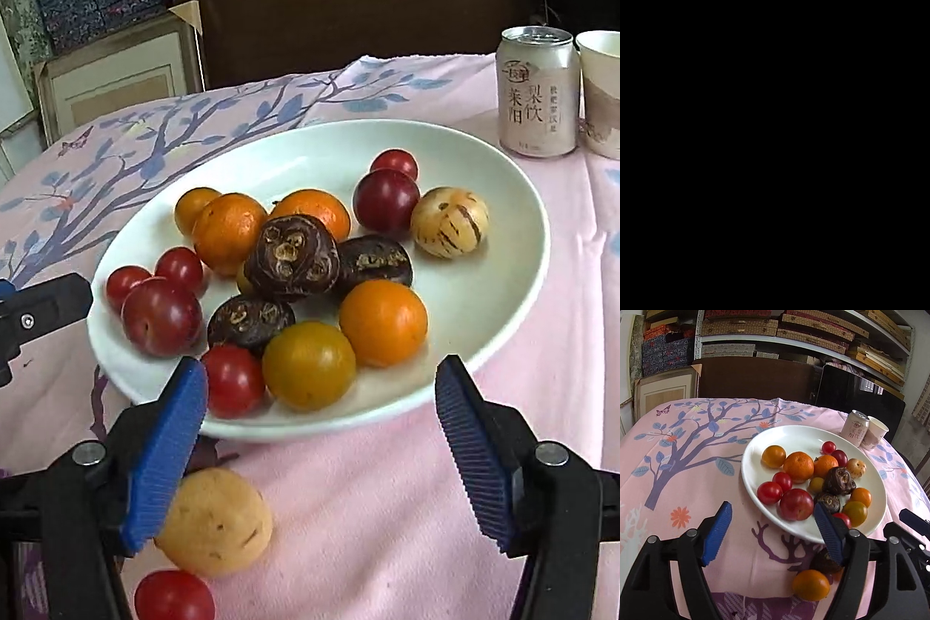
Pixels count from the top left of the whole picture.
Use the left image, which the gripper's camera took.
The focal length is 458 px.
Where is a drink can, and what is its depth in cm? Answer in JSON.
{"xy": [537, 93], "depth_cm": 27.6}
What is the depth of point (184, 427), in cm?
9.8
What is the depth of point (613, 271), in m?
0.21
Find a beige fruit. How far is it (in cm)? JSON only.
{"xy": [217, 522], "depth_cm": 12.7}
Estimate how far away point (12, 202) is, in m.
0.46
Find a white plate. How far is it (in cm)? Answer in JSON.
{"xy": [321, 152], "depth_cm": 33.7}
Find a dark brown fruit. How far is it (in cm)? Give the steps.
Location: (292, 257)
Edges: (249, 258), (339, 258)
Span in pixels = 339 - 249 = 90 px
Physical span ≈ 4.1 cm
Depth = focal length · physical span / span in pixels = 458 · 4.1 / 90 = 20.9 cm
